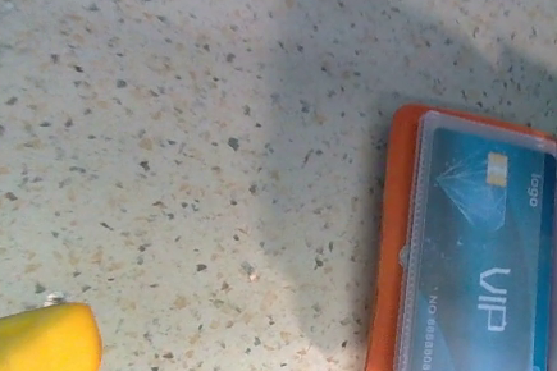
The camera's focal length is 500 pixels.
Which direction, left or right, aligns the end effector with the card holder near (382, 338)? Right, judging by the image.
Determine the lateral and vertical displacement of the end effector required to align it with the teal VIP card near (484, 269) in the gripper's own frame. Shift 0.047 m right and 0.037 m down.
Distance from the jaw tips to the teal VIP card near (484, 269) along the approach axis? 0.063 m.
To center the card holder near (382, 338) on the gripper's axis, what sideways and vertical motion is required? You'd move 0.012 m right and 0.049 m down.
